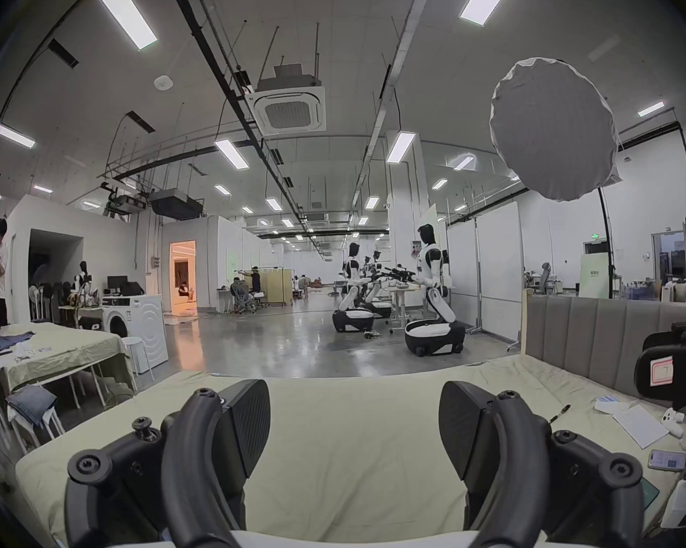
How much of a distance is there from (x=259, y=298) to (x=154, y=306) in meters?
5.437

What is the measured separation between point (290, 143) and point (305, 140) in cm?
51.2

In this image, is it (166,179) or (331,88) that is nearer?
(331,88)

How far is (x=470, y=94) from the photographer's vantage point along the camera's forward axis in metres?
3.947

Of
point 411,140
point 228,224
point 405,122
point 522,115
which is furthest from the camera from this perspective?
point 228,224

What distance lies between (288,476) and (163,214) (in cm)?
787.1

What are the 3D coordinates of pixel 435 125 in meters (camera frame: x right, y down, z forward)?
(2.597, -4.302, 5.521)

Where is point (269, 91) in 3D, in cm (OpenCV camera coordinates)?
(-93.7, -226.5, 224.3)

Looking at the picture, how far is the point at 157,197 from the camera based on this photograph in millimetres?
5012

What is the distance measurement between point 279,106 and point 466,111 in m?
5.040

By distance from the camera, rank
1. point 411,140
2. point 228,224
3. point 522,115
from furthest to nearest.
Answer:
point 228,224
point 411,140
point 522,115

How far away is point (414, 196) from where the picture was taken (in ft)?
20.417

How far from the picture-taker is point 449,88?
3.916 metres

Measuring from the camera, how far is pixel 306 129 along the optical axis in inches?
126.40

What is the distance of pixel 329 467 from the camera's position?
1.514ft

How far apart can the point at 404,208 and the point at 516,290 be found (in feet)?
14.452

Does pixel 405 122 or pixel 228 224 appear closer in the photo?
pixel 405 122

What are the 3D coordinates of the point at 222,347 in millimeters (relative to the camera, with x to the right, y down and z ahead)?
(-1879, 1135, 3226)

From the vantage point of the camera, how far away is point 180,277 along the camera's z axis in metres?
6.858

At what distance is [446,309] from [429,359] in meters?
0.638

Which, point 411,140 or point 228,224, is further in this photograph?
point 228,224

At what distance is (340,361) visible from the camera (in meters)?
2.661

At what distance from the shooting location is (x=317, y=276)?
822.9 cm
